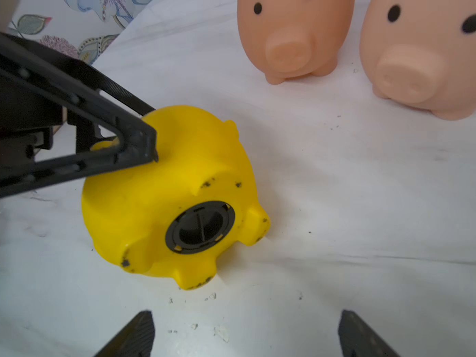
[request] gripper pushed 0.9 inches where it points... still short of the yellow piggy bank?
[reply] yep
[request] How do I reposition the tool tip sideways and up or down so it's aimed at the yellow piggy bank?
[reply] 1.5 inches to the left and 1.2 inches up should do it.
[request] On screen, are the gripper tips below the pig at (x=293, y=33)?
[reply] Yep.
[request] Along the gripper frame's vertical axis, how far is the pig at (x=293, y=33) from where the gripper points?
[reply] Jog 4.5 inches up.
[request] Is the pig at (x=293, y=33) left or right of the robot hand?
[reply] Right!
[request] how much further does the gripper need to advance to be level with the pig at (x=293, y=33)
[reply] Estimated 5.6 inches.
